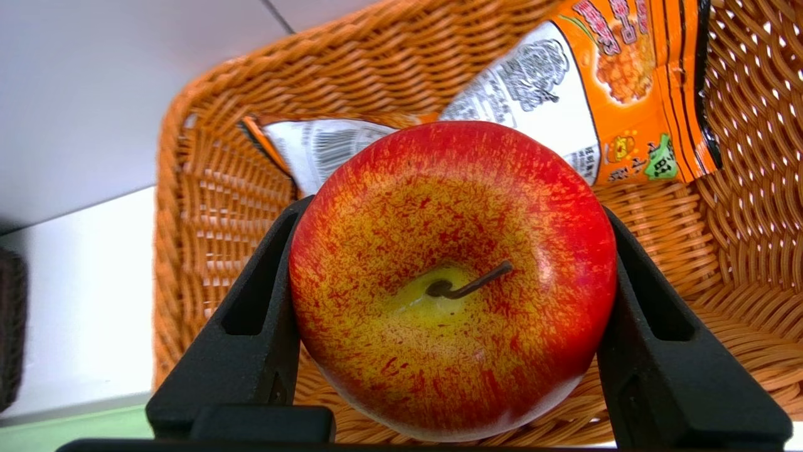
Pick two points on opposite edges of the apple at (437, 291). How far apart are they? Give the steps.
Physical size: about 6.7 cm
Opposite edges: (321, 369), (590, 190)
Size in the image = sqrt((590 - 321)^2 + (369 - 190)^2) = 323 px
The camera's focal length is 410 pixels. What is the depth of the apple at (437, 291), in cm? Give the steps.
Distance = focal length * physical size / size in the image = 410 * 6.7 / 323 = 8.5 cm
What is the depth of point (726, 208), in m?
0.188
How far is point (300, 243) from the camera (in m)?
0.085
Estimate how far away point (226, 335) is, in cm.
7.4
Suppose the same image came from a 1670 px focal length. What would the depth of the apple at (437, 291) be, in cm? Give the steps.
Distance = focal length * physical size / size in the image = 1670 * 6.7 / 323 = 34.6 cm
